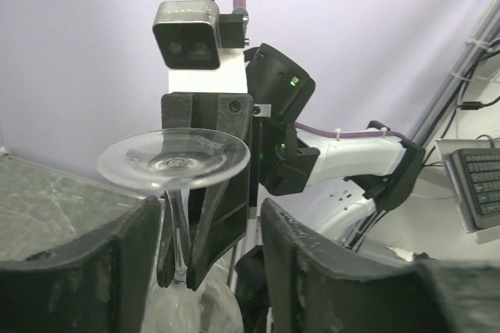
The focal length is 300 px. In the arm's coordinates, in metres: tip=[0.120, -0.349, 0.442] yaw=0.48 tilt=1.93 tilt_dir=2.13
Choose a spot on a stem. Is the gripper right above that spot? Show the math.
Stem: at (180, 238)
Spot straight below the gripper: (200, 238)
Offset right in the image: about -0.011 m
Offset up in the image: about -0.001 m
Image right, in the arm's axes = (cos(yaw), sin(yaw)) = (cos(0.48), sin(0.48)) = (0.887, 0.462)
Image up, in the arm's axes = (-sin(yaw), cos(yaw)) = (-0.462, 0.887)
Move = offset right * image right + offset up * image up = -0.011 * (0.887, 0.462) + (-0.001) * (-0.462, 0.887) = (-0.009, -0.006) m
New position = tip + move = (0.120, -0.349) + (-0.009, -0.006) = (0.111, -0.355) m
Length of the move = sqrt((-0.009)^2 + (-0.006)^2) = 0.011 m
Lined up (within 0.02 m)? 0.011 < 0.02, so yes
